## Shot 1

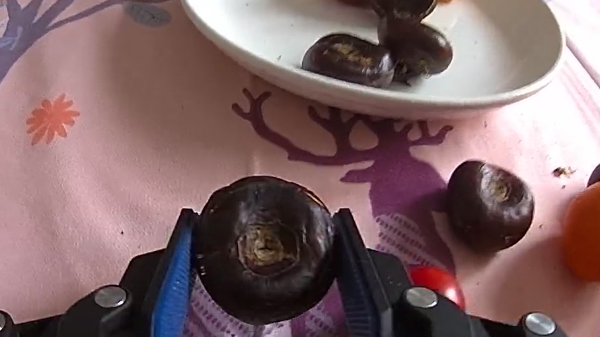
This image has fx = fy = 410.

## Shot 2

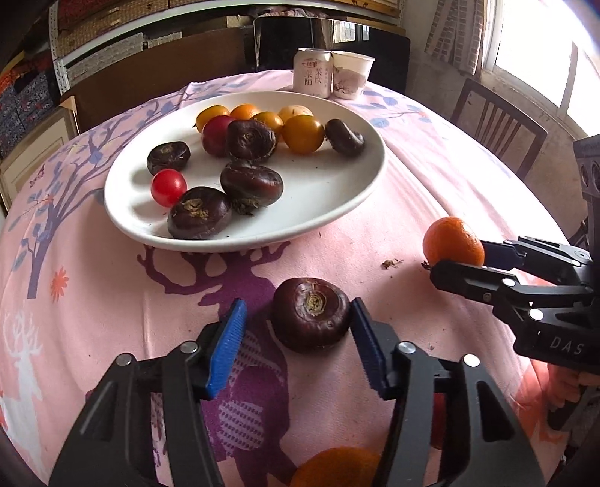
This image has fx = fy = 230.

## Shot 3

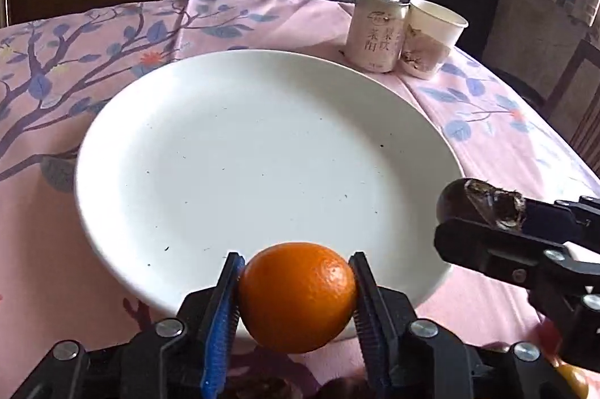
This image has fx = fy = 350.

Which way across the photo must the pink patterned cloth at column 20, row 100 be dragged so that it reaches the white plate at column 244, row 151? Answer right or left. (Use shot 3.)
right
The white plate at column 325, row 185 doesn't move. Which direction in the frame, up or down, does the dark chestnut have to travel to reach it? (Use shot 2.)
up
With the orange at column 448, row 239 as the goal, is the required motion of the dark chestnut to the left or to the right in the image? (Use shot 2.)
right
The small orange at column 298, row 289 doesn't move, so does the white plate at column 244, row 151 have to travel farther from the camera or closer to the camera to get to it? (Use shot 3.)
closer
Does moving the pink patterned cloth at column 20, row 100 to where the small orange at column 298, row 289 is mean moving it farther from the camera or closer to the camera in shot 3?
closer
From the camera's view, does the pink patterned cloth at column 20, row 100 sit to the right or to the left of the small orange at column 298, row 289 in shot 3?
left
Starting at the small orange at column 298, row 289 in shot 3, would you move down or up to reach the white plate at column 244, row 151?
up
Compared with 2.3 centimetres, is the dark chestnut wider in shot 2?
yes
